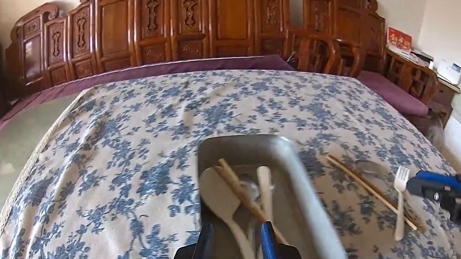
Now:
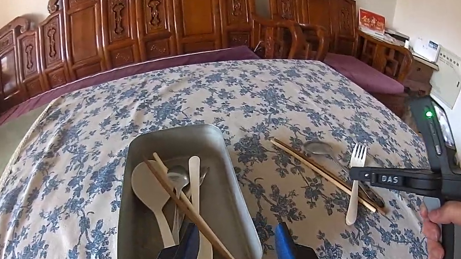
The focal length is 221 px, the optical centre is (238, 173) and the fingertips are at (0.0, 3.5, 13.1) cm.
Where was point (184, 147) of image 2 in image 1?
[249, 155]
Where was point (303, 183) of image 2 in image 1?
[357, 200]
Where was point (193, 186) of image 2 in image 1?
[265, 197]
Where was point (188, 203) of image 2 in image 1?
[262, 214]
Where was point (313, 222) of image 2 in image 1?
[369, 237]
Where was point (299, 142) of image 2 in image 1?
[350, 160]
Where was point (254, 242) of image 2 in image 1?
[332, 254]
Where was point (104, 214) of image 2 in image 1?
[161, 218]
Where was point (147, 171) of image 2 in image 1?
[216, 177]
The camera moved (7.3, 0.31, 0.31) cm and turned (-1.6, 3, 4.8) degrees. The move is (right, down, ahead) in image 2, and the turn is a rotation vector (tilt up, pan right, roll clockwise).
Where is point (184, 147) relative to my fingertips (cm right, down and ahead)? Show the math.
Match in image 1: (249, 155)
Lens distortion: small
Corrected for the turn = (249, 155) rotated by (1.6, -3, -4.8) degrees = (236, 148)
Disparity in x = 236 - 184 = 52 px
Pixels from centre = 236 - 238 = -2 px
Depth = (focal length * move right - pixels from centre * move ahead) / disparity = (221 * 7.3 - (-2) * 0.31) / 52 = (1613.3 - (-0.62)) / 52 = 1613.92 / 52 = 31.0 cm
Right of the camera ≈ -7.7 cm
Down from the camera ≈ -3.8 cm
Offset = (right, down, depth) - fingertips = (-7.7, -3.8, 31.0) - (0.0, 3.5, 13.1) = (-7.7, -7.3, 17.9) cm
Would the fingertips close on that exact spot? no
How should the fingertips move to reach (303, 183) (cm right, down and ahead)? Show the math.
Match in image 1: (357, 200)
Lens distortion: too large to triangulate
Depth by eye ≈ 29.3 cm
Right of the camera ≈ 8.9 cm
Down from the camera ≈ 1.4 cm
Offset = (right, down, depth) - fingertips = (8.9, 1.4, 29.3) - (0.0, 3.5, 13.1) = (8.9, -2.1, 16.2) cm
Would the fingertips close on that exact spot? no
